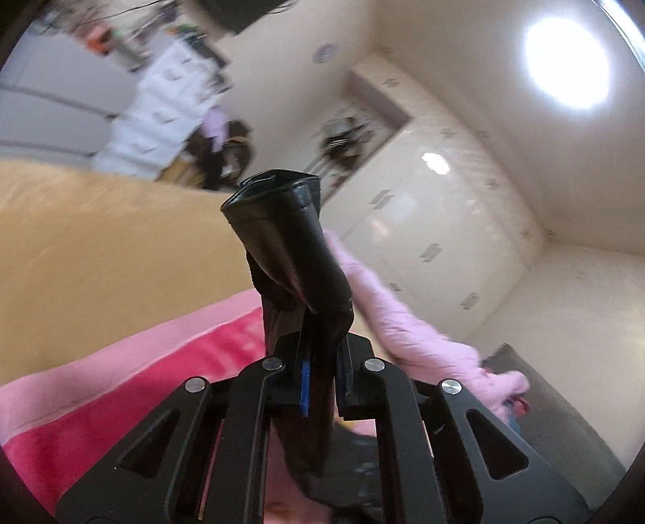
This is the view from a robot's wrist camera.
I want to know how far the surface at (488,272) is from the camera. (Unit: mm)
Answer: 2496 millimetres
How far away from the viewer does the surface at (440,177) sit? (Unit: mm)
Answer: 2447 millimetres
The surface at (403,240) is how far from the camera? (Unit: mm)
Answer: 2594 millimetres
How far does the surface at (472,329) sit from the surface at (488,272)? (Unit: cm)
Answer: 72.6 centimetres
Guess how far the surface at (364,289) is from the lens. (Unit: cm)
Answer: 120.1 centimetres
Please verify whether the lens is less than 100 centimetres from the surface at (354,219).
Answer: No
